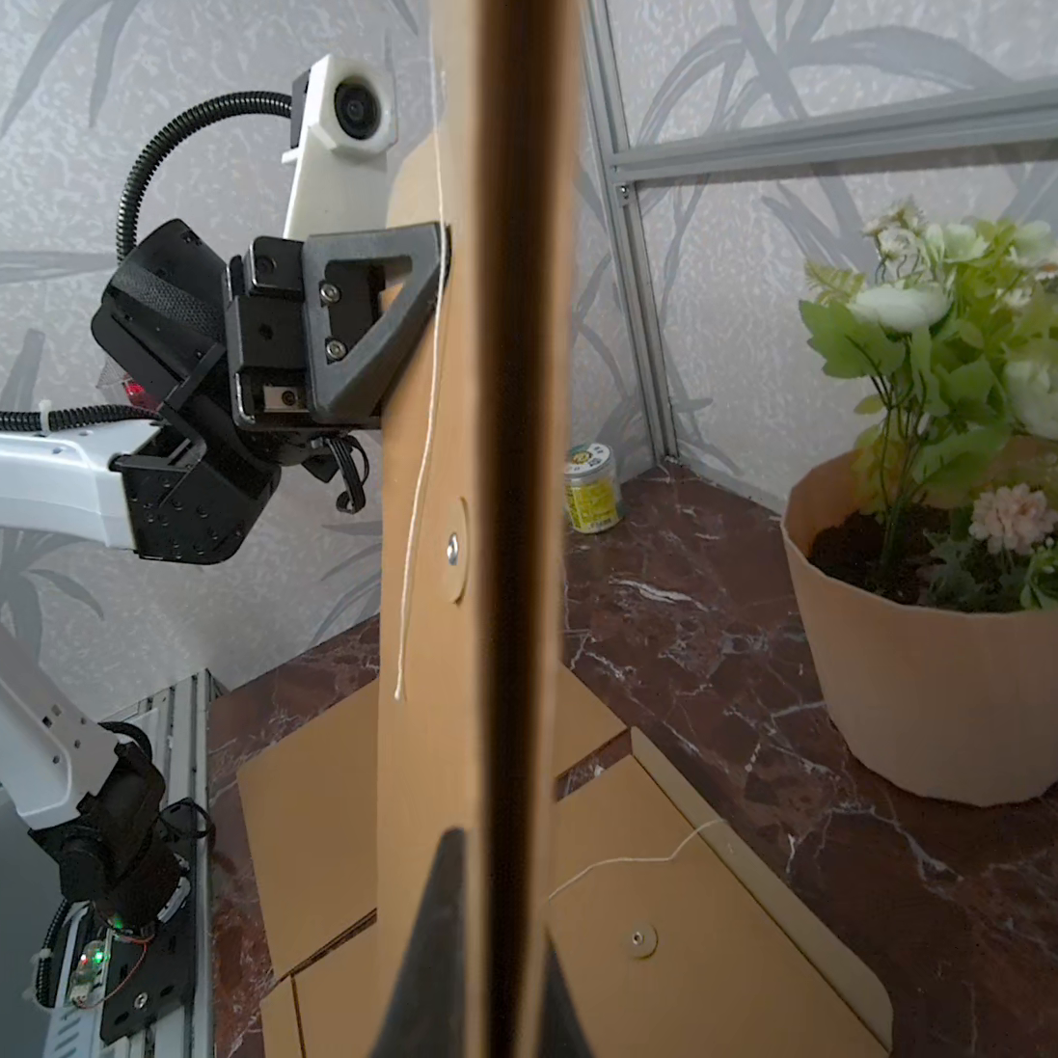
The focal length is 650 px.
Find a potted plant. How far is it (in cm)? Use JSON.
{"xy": [973, 546], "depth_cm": 39.6}
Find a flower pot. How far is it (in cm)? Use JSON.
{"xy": [961, 699], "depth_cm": 39.2}
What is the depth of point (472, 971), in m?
0.068
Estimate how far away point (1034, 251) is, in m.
0.374
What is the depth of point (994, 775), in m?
0.426
